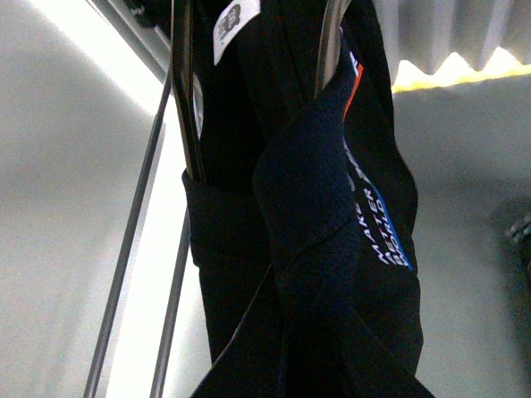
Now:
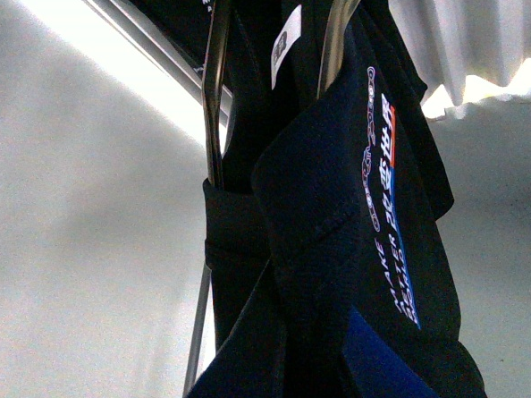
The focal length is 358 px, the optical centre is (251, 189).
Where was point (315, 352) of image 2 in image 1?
on the gripper
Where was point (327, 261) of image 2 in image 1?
on the gripper
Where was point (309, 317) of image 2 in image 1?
on the gripper
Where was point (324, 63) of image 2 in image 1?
on the gripper
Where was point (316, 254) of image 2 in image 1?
on the gripper
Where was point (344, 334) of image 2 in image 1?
on the gripper
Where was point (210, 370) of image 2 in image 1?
on the gripper
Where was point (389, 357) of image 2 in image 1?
on the gripper
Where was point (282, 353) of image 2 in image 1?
on the gripper
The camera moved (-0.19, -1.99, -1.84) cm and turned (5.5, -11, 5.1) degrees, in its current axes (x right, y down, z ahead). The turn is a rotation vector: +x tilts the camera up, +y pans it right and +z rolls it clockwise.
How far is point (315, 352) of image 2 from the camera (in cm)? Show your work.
In image 1: it moves with the camera, so can't triangulate
Depth by eye ~ 6.3 cm
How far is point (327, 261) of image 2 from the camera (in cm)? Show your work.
In image 1: it moves with the camera, so can't triangulate
Depth by eye ~ 6.4 cm
